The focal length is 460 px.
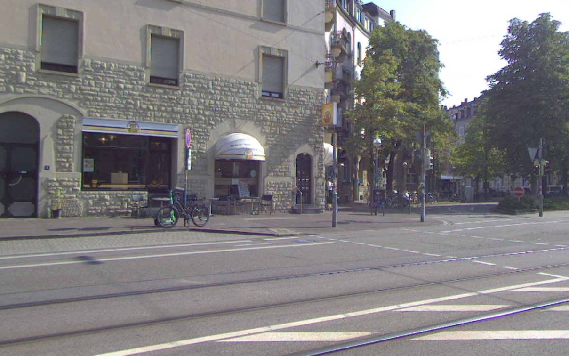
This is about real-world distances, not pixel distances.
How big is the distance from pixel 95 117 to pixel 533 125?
105 feet

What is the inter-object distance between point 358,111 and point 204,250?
1939 cm

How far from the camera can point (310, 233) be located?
14.9 meters

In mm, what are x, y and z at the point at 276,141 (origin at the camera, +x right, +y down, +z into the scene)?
(-383, -1623, 21625)

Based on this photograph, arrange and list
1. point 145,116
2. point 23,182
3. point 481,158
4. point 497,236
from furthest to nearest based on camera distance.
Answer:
1. point 481,158
2. point 145,116
3. point 23,182
4. point 497,236

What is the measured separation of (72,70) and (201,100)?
498 cm

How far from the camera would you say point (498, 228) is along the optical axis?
15.4 m

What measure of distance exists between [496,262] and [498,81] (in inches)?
1009

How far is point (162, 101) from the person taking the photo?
62.4ft

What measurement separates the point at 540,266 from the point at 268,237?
24.8ft

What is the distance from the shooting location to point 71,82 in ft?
57.1

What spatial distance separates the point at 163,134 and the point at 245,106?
149 inches

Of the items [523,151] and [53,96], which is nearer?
[53,96]

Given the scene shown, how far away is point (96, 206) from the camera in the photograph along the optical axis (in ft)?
58.3

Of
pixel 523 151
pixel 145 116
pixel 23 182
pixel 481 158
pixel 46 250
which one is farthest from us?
pixel 481 158

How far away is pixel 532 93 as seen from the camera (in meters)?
29.6

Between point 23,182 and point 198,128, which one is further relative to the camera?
point 198,128

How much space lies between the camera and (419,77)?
36.9m

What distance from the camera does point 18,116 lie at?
1678 cm

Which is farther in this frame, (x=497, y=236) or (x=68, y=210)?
(x=68, y=210)

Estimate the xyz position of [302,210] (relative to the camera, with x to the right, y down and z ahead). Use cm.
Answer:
(86, 143, 2132)

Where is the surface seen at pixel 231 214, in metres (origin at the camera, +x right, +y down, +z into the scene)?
(-2.10, 1.38, 18.77)

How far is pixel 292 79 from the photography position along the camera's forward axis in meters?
22.1
